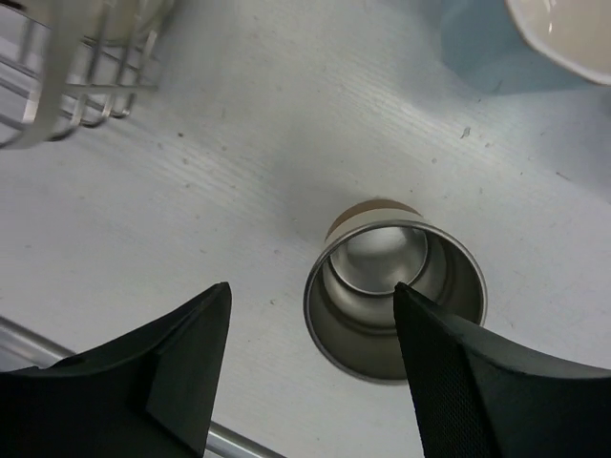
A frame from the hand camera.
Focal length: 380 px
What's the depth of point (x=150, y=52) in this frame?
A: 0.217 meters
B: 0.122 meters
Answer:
A: 0.217 meters
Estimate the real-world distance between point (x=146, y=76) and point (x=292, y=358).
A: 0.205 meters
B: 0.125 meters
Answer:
A: 0.205 meters
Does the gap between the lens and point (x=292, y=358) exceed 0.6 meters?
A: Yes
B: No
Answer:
B: No
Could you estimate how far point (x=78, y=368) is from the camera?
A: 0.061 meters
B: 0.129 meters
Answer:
A: 0.061 meters
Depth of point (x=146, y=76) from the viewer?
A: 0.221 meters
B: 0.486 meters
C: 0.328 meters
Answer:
A: 0.221 meters
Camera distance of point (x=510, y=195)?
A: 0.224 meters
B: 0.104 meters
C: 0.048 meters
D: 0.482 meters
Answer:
A: 0.224 meters
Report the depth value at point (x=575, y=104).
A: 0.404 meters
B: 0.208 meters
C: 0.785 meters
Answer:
B: 0.208 meters
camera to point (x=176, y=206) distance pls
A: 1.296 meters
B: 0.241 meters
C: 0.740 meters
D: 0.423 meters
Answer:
B: 0.241 meters
